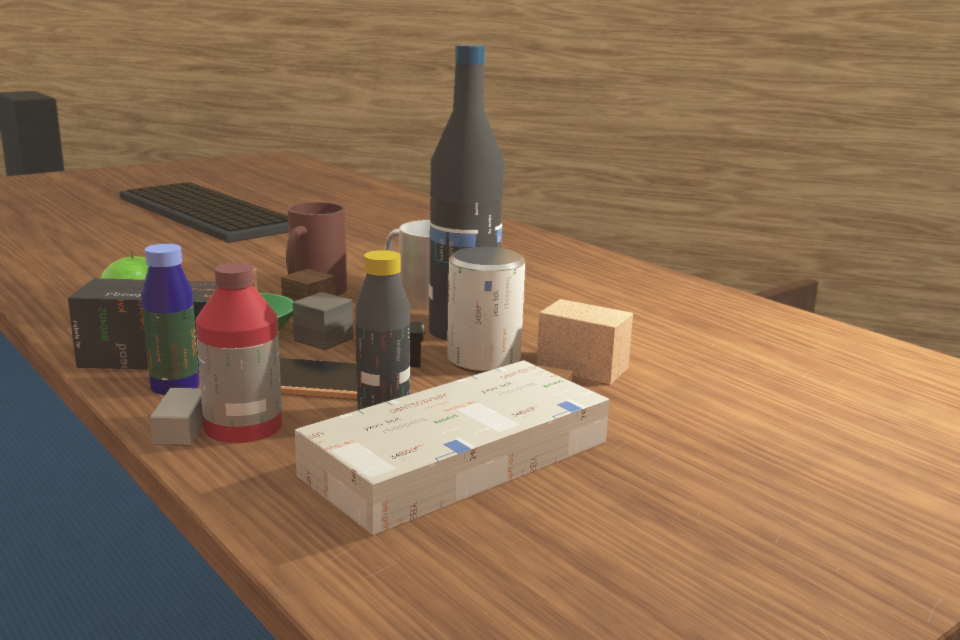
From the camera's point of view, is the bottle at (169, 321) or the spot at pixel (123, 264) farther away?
spot at pixel (123, 264)
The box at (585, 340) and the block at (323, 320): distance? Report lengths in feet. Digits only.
1
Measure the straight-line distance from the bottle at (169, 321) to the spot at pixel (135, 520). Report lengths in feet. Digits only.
6
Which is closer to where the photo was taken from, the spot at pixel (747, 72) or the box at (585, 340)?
box at (585, 340)
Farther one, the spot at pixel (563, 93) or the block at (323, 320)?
spot at pixel (563, 93)
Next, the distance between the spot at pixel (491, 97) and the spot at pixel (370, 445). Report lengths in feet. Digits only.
10
